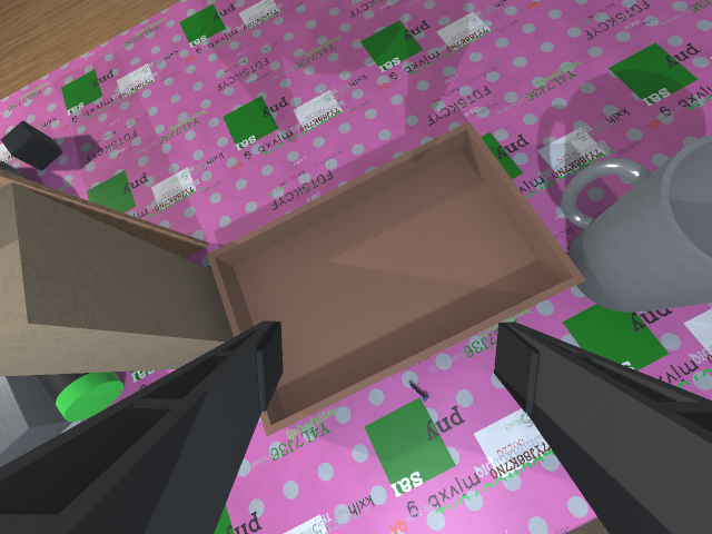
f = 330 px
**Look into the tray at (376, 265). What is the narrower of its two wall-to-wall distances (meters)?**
About 0.15 meters.

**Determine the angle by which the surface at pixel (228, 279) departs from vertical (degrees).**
About 0 degrees.

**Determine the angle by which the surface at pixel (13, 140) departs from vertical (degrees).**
About 90 degrees.

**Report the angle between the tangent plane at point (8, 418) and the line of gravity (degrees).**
About 90 degrees.

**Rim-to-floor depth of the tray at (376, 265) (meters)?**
About 0.03 meters.

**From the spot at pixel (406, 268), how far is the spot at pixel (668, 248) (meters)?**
About 0.17 meters.

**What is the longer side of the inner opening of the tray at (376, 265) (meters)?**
About 0.25 meters.

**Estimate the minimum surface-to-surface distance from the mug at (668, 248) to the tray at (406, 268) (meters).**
About 0.01 meters.

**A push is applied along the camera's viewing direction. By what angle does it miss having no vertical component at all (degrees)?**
About 72 degrees.

